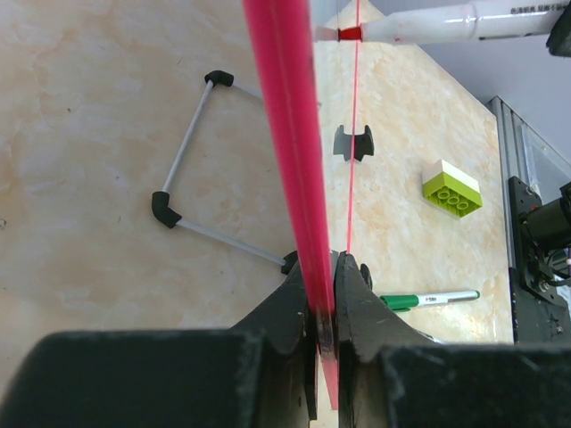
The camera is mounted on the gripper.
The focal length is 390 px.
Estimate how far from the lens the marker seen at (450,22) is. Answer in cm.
Close to 9.5 centimeters.
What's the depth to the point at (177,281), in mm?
It's 251 millimeters away.
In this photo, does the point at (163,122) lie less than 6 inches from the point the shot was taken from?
no
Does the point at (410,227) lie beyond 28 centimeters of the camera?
yes
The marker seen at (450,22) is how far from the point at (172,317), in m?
The distance is about 0.214 meters.
